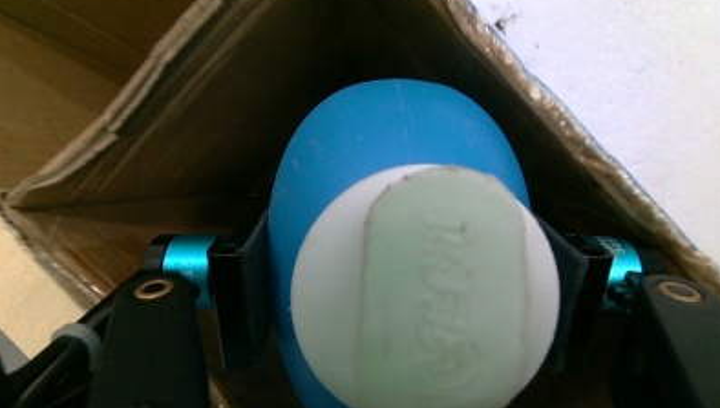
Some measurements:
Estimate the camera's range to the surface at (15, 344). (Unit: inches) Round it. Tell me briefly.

From the viewpoint of this photo, the surface at (15, 344) is 10 inches away.

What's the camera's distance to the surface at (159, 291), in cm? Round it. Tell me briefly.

The depth of the surface at (159, 291) is 7 centimeters.

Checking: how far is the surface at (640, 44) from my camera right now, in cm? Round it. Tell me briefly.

The surface at (640, 44) has a depth from the camera of 23 centimeters.

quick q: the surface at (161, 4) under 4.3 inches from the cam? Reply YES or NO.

NO

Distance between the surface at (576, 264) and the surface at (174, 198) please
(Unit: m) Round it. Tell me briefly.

distance from the surface at (576, 264) to the surface at (174, 198) is roughly 0.14 meters

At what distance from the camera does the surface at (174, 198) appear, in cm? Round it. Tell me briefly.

The distance from the camera to the surface at (174, 198) is 16 centimeters.

